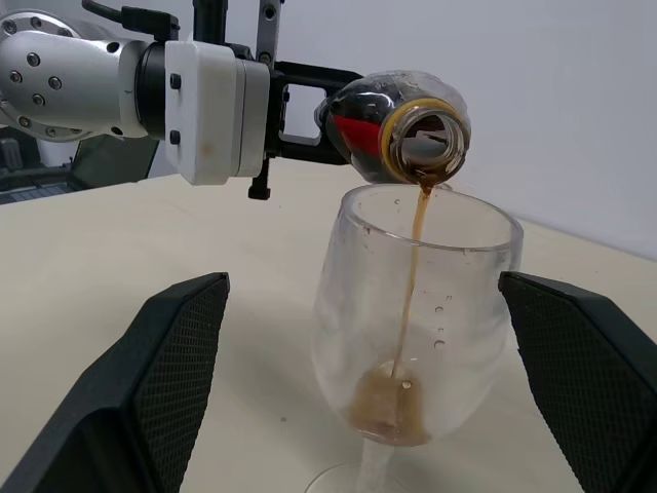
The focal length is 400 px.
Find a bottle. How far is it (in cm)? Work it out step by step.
Pixel: (397, 125)
Opposite edges: (387, 181), (397, 71)
Span in the image = sqrt((397 - 387)**2 + (181 - 71)**2) = 110 px
Physical span ~ 4.0 cm
Depth = focal length * physical span / span in the image = 400 * 4.0 / 110 = 14.5 cm
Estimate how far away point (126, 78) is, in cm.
18.2
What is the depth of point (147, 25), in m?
0.19
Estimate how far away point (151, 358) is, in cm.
6.2
